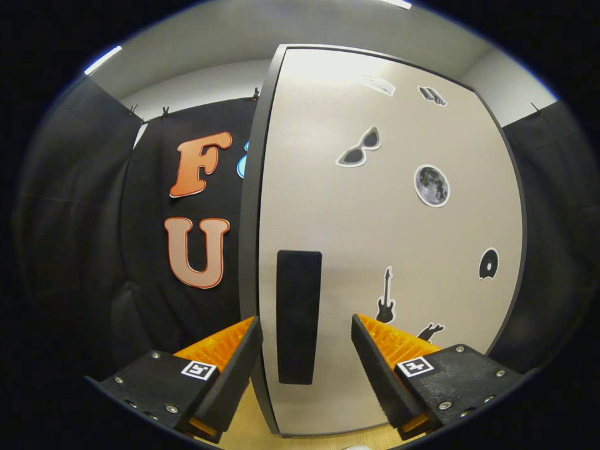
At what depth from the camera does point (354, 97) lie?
180 mm

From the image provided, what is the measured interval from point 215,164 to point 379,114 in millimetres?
703

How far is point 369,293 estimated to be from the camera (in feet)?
0.54

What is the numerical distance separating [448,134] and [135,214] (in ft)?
3.65

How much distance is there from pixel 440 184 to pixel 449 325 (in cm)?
18.0

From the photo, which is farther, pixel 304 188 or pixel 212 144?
pixel 212 144

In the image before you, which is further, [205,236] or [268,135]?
[205,236]

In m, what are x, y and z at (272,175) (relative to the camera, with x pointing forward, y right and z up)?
(0.174, -0.024, 0.050)

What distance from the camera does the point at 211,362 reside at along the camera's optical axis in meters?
0.08

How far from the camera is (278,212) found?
0.559ft

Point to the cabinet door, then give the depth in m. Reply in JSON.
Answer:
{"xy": [389, 237], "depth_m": 0.168}

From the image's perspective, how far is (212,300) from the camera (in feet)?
2.30

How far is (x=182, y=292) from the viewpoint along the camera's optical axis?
71.6cm

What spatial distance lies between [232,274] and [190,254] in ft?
0.66

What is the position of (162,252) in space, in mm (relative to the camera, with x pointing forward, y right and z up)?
(727, -590, -128)

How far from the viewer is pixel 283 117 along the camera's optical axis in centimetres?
17.9

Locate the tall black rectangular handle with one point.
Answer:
(299, 316)

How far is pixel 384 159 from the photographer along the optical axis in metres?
0.17
